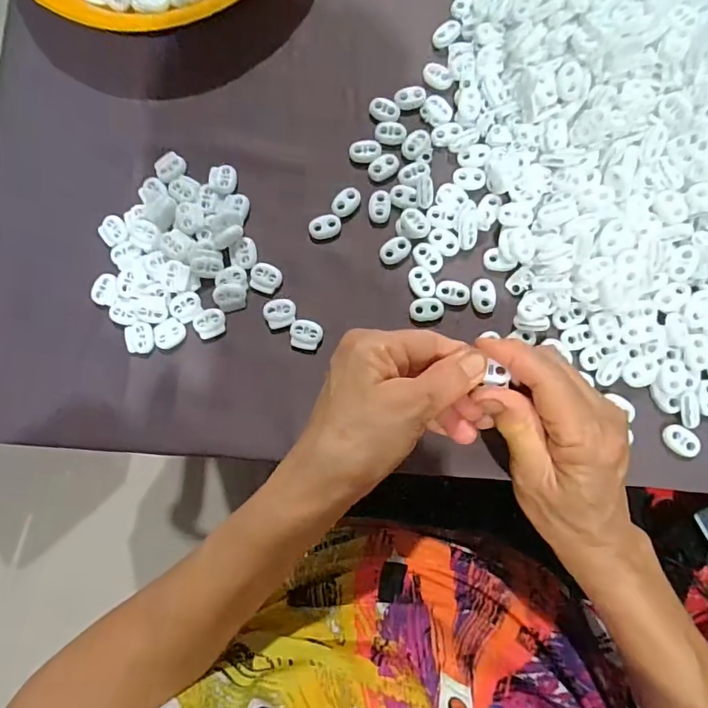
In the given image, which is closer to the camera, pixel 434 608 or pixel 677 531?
pixel 434 608

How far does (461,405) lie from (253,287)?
0.164 metres

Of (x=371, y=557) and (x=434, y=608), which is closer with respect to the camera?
(x=434, y=608)

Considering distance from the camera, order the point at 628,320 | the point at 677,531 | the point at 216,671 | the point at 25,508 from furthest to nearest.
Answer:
the point at 25,508 → the point at 677,531 → the point at 628,320 → the point at 216,671

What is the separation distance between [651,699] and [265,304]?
31.1 centimetres

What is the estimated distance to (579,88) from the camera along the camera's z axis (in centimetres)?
30.9

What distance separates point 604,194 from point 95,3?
1.245 ft

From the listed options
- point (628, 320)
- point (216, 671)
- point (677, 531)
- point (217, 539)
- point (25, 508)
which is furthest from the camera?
point (25, 508)

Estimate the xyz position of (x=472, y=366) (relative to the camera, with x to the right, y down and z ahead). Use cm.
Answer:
(6.0, 0.6, 25.0)

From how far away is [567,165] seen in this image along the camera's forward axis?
1.036 feet

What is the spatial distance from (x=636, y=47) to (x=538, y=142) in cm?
7.4

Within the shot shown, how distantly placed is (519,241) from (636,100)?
4.12 inches

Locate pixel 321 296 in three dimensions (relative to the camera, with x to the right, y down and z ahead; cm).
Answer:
(-2.2, -3.9, 34.0)

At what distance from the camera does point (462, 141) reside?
0.340 meters

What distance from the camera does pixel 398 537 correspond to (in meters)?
0.333

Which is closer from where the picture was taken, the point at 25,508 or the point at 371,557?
the point at 371,557

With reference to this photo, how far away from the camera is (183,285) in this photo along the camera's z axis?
341 millimetres

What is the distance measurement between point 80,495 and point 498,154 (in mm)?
925

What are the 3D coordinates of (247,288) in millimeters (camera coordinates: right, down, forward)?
(-74, -45, 342)

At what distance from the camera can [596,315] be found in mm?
313

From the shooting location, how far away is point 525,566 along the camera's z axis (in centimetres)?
35.6

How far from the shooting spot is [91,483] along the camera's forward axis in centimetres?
91.3

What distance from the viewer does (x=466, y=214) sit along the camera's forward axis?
333mm
